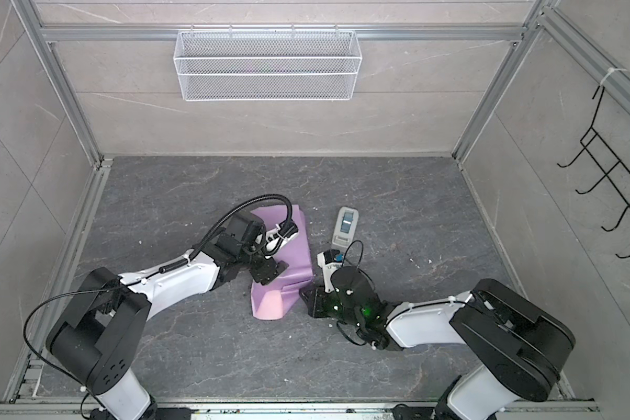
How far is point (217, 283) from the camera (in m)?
0.663
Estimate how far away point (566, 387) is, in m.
0.850
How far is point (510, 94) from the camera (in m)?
1.040
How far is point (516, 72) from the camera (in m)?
1.005
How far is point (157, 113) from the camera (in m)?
1.135
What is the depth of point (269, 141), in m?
1.220
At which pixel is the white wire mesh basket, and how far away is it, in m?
(325, 68), 0.903 m
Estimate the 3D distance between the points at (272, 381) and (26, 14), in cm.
98.9
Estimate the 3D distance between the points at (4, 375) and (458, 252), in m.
1.143
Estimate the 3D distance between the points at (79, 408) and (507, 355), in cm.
75.0
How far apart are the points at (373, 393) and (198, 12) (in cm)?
93.6
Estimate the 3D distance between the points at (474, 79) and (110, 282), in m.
1.055
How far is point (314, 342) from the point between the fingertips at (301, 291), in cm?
11.9
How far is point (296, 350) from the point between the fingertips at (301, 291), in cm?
13.4
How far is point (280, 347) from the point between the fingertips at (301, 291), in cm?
13.6
